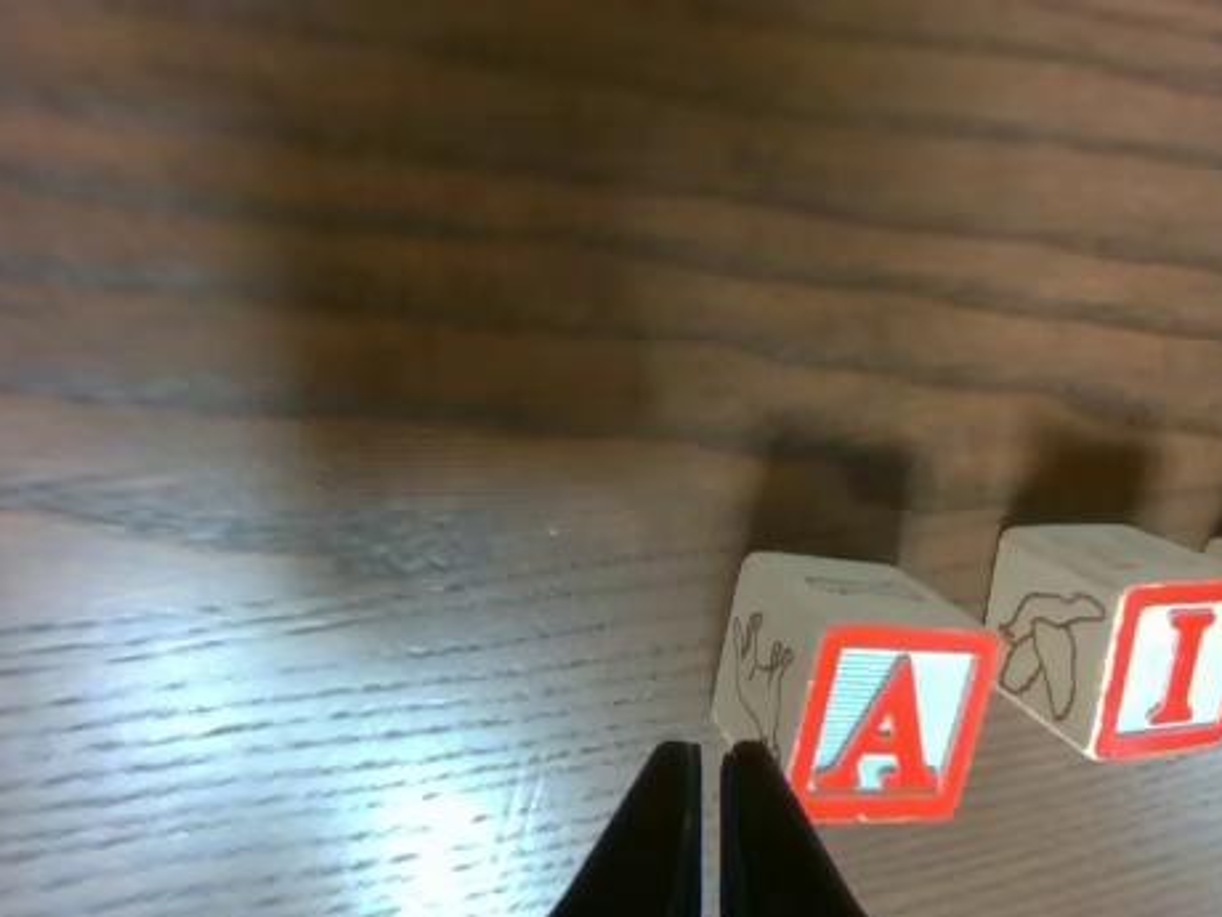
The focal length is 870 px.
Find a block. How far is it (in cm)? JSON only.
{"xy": [862, 663], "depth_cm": 11.7}
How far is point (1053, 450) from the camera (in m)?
0.156
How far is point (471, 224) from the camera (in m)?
0.115
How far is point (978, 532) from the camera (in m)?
0.155
